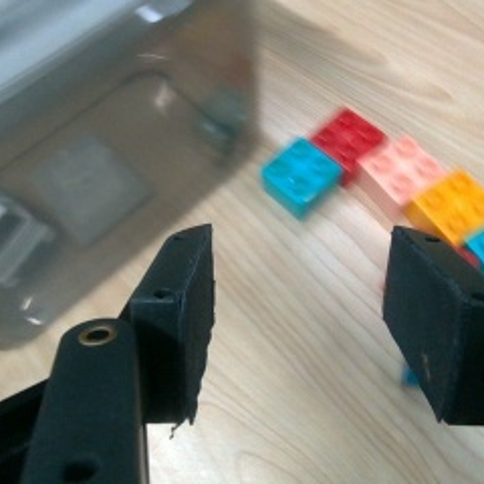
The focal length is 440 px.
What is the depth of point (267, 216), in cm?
24.4
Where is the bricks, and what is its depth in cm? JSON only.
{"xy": [438, 202], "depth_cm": 21.2}
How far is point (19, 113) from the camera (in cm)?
12.5
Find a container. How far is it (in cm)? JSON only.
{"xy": [35, 152], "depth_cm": 14.0}
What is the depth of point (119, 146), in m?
0.17
